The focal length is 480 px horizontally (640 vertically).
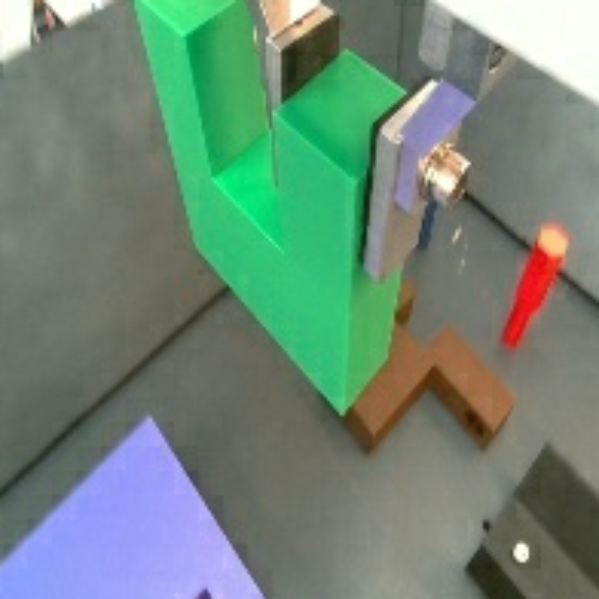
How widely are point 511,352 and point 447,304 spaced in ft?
0.21

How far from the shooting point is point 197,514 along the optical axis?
313 millimetres

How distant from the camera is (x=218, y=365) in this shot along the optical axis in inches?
16.77

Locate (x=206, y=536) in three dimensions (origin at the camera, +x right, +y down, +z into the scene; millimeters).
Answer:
(-59, 114, 306)

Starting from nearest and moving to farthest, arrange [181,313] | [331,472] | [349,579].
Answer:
[349,579] < [331,472] < [181,313]

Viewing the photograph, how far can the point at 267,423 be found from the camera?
399 mm

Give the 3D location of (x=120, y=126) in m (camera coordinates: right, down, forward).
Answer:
(-0.149, -0.108, 0.402)

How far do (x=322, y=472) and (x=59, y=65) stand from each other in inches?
12.46

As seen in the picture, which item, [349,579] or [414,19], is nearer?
[349,579]

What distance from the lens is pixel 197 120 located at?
18.4 cm

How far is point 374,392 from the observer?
37.5 cm

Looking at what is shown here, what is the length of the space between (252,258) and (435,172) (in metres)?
0.10

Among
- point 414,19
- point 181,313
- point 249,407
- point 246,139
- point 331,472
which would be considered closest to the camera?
point 246,139

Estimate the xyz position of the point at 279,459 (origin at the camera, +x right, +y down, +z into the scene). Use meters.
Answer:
(-0.016, 0.097, 0.384)

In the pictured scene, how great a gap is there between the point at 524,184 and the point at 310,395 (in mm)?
265

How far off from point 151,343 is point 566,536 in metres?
0.35

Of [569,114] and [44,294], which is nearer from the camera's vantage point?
[44,294]

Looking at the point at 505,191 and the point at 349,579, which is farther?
the point at 505,191

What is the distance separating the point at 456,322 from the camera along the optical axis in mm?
438

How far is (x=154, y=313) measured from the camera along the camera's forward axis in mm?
425

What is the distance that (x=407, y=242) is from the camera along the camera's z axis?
0.480 ft

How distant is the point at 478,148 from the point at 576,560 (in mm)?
303

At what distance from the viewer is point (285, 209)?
162mm
